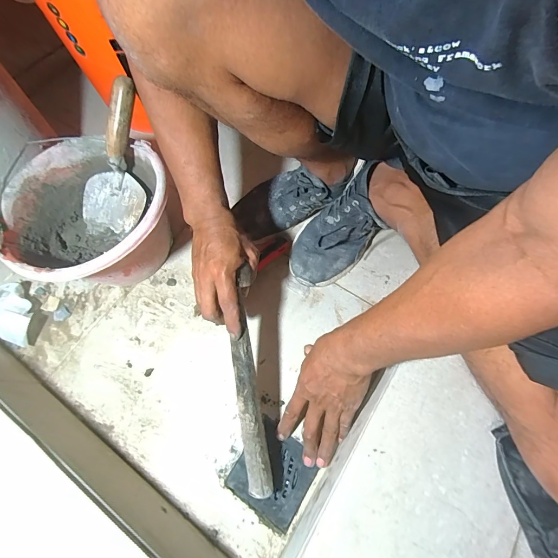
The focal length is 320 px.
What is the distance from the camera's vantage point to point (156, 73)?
0.242 meters

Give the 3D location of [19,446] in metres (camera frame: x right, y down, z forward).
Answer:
(-0.303, 0.193, 0.392)

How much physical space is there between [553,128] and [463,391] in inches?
11.55

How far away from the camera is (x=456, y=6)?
164mm

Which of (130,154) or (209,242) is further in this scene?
(130,154)

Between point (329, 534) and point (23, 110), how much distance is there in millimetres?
743

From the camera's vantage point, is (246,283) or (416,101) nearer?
(416,101)

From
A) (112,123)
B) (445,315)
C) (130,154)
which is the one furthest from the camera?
(130,154)

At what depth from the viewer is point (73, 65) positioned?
2.658 ft

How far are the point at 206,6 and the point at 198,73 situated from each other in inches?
2.03

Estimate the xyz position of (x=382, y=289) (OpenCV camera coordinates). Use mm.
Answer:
(179, 15, 561)

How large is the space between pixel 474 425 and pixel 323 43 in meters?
0.417

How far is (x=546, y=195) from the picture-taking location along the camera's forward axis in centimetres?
17.4

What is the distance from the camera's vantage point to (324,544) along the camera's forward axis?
0.345 metres

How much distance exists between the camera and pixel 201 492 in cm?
46.6

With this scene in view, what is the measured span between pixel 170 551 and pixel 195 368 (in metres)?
0.218

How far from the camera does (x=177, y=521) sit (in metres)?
0.434

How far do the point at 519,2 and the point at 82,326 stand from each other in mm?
643

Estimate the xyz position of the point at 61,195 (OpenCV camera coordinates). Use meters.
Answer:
(-0.367, -0.144, 0.538)

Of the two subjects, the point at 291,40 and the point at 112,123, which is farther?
the point at 112,123

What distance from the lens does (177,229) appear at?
2.027 ft

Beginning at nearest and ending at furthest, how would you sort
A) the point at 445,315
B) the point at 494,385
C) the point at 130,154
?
the point at 445,315, the point at 494,385, the point at 130,154

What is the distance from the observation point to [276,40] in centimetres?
22.0
